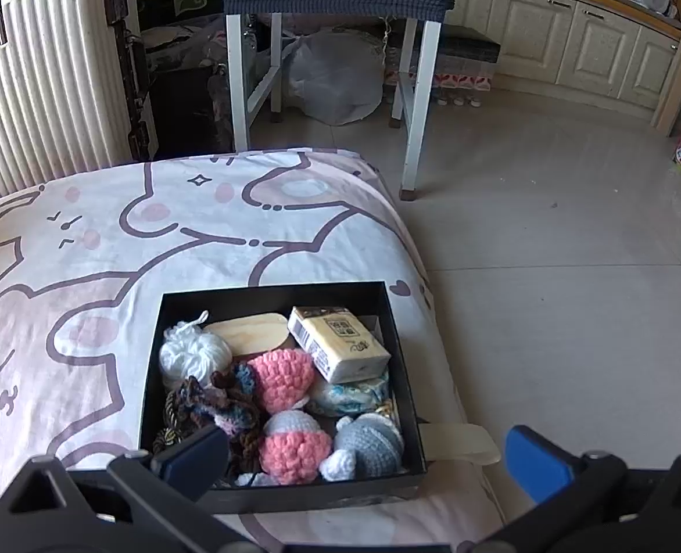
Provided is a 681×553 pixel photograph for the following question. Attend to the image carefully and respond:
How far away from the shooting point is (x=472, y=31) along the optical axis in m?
1.26

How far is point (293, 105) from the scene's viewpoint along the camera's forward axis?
3.776 feet

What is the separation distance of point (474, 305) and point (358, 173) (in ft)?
0.93

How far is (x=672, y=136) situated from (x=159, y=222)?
82.32 inches

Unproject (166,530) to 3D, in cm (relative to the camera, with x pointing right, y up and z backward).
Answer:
(-2.9, -3.9, -5.6)

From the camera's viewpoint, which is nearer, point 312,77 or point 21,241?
point 21,241

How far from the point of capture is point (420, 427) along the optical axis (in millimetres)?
355

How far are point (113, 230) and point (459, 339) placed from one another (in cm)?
53.0

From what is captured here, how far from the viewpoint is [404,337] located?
17.17 inches

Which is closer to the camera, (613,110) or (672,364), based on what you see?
(672,364)

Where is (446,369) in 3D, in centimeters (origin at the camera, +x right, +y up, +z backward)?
(11.0, -9.5, -43.4)

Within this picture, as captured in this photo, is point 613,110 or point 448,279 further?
point 613,110

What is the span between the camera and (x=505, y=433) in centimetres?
52.8

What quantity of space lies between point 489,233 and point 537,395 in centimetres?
36.9

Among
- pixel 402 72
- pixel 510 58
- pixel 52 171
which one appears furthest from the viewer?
pixel 510 58

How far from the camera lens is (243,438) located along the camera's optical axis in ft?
0.95

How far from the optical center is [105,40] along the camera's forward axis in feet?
1.85

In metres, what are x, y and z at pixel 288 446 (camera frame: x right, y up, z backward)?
(-0.038, -0.118, -0.286)

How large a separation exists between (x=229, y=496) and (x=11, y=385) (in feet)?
0.98

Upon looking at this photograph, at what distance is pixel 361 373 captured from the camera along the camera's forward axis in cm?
33.6

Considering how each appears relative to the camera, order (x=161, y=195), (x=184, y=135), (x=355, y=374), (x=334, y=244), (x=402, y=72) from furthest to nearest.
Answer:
1. (x=402, y=72)
2. (x=184, y=135)
3. (x=161, y=195)
4. (x=334, y=244)
5. (x=355, y=374)

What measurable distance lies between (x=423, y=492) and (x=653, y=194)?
4.052 ft

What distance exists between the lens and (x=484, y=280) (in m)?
0.73
